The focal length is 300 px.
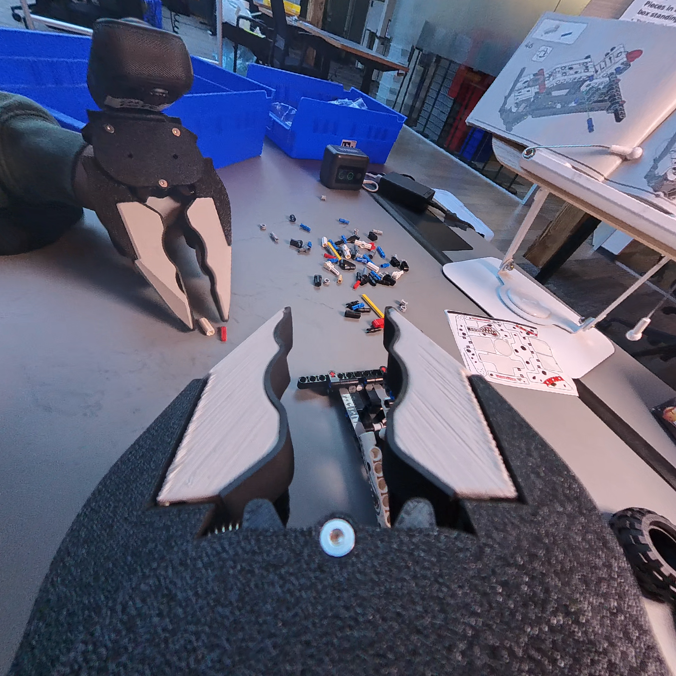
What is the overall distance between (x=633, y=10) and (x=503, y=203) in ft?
12.111

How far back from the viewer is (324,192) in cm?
54.1

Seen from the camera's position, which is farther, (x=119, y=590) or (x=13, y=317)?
(x=13, y=317)

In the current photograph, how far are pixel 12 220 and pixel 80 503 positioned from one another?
0.863 feet

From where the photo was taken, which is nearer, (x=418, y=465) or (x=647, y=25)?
(x=418, y=465)

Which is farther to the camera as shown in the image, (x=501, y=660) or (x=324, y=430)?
(x=324, y=430)

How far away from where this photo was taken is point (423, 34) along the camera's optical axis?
4.489 m

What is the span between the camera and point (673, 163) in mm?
271

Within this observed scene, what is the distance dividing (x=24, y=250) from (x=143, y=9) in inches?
122.79

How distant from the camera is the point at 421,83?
189.51 inches

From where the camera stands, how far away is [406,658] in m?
0.039

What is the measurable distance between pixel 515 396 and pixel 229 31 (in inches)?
106.45

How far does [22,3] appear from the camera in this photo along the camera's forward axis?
151.8 cm

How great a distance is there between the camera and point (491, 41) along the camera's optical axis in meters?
3.747

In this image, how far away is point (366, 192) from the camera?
59.7cm

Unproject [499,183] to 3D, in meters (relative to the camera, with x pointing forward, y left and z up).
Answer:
(4.023, -2.141, 2.033)

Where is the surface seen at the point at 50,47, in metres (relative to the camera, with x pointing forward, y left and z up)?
(0.393, 0.363, 0.367)
